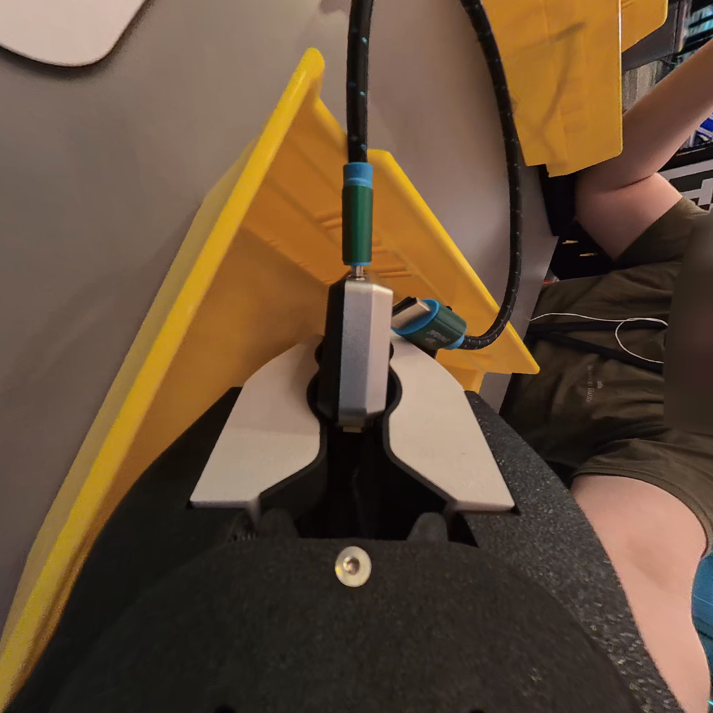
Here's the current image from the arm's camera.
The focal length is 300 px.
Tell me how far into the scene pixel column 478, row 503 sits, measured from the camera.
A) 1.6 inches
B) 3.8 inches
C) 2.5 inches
C
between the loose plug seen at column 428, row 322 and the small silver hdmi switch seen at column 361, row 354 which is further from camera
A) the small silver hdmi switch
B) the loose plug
B
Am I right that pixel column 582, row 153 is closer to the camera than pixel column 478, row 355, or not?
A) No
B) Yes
A
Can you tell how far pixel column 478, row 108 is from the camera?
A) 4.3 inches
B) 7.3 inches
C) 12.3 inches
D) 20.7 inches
C
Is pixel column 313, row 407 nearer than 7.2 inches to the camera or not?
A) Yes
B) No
A
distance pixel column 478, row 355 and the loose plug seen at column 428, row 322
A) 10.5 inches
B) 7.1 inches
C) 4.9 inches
B
